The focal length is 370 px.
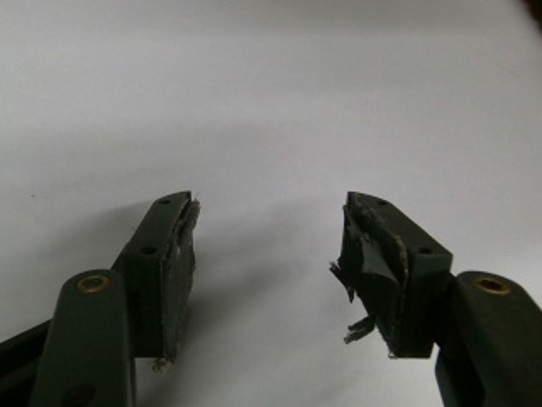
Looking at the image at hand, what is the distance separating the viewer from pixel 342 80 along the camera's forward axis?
0.184 metres

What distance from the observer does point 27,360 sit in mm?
62

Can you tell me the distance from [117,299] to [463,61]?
25.2cm

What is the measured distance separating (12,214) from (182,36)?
98mm

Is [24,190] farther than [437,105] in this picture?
No

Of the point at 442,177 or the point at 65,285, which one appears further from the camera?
the point at 442,177

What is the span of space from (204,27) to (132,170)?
0.258ft

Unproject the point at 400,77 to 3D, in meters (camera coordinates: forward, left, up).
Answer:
(0.205, -0.069, 0.068)

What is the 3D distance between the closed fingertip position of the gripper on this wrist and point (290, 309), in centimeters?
3.2

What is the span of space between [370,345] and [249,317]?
4.7cm

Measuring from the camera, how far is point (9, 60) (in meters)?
0.118

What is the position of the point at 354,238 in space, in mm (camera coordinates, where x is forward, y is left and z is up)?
(96, -21, -9)

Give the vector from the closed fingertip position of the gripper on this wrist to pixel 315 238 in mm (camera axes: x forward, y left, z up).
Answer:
(28, -17, -6)

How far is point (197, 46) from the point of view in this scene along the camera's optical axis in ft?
0.507

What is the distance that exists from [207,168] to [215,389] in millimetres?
73

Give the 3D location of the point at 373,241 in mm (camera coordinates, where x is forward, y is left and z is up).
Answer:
(89, -24, -9)

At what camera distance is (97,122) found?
0.402 ft

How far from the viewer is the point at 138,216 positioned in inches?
4.59

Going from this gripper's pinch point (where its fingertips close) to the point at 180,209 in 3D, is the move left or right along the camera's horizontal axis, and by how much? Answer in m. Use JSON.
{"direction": "left", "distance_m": 0.022}

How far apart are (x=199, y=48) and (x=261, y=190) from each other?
68mm

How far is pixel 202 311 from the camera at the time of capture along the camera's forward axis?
0.374 ft

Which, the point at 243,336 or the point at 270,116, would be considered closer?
the point at 243,336

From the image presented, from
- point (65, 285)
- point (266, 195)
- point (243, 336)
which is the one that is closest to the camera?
point (65, 285)

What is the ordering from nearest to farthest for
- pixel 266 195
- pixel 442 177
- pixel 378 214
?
pixel 378 214, pixel 266 195, pixel 442 177

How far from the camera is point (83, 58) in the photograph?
130 millimetres

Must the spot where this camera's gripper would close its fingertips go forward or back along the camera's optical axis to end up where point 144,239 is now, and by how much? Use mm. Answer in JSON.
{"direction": "back", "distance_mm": 39}

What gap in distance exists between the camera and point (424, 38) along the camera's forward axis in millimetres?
231
